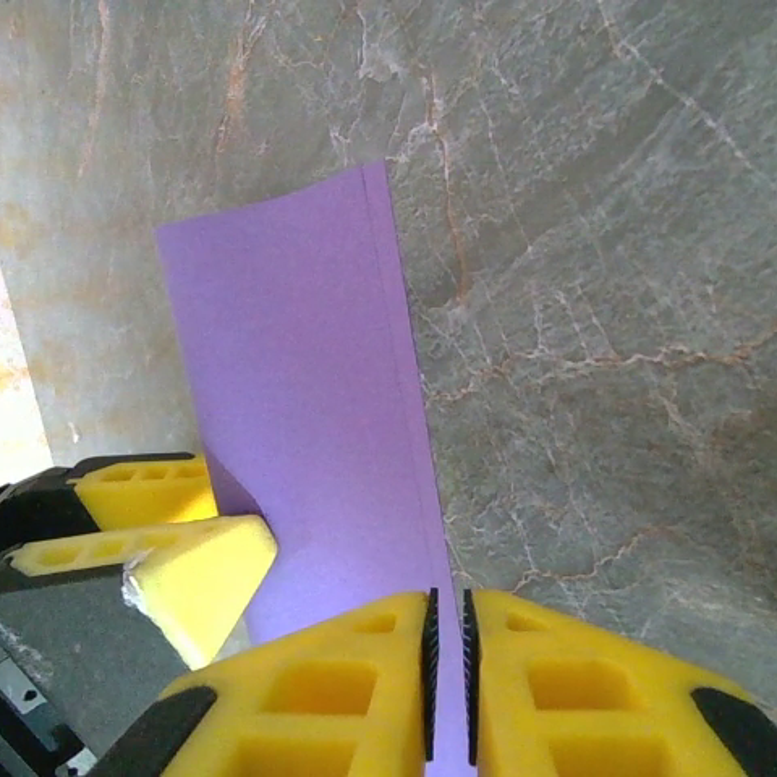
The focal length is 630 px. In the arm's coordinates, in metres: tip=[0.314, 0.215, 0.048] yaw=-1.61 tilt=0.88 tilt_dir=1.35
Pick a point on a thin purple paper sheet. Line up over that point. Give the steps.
Thin purple paper sheet: at (287, 284)
Where the gripper would land: (587, 546)
Offset right in the picture ≈ -0.094 m
Offset up in the picture ≈ 0.035 m
Picture right, in the arm's axes = (cos(yaw), sin(yaw)) = (cos(-1.61), sin(-1.61)) = (-0.039, -0.999)
Picture up, in the arm's axes = (-sin(yaw), cos(yaw)) = (0.999, -0.039)
Move = offset right × picture right + offset up × picture up = -0.094 × (-0.039, -0.999) + 0.035 × (0.999, -0.039) = (0.039, 0.093) m
New position = tip + move = (0.314, 0.215) + (0.039, 0.093) = (0.353, 0.308) m
Distance to move = √(0.039² + 0.093²) = 0.101 m
Lined up before the move (within 0.02 m)? 0.101 ≥ 0.02, so no
